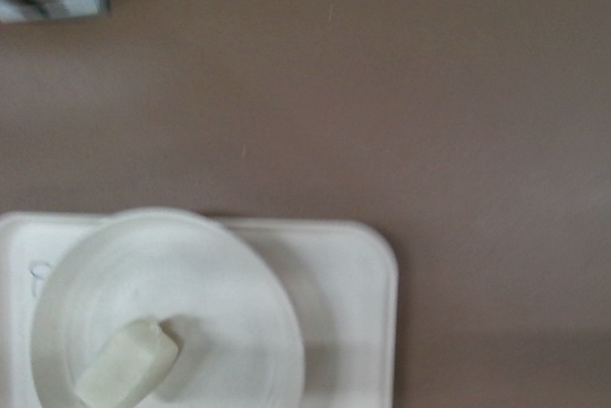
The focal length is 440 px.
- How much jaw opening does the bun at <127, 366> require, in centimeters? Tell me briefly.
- Measured across, the bun at <127, 366> comes to 4.1 centimeters.
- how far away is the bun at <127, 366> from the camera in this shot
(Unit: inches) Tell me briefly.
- Measured from the camera, the bun at <127, 366> is 10.8 inches away.
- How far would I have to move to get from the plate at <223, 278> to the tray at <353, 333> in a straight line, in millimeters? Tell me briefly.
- The straight-line distance between the plate at <223, 278> and the tray at <353, 333> is 99 millimeters.
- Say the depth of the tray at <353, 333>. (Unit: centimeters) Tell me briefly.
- The z-distance from the camera to the tray at <353, 333> is 29.6 centimeters.
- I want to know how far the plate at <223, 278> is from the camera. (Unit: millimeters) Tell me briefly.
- The z-distance from the camera to the plate at <223, 278> is 305 millimeters.
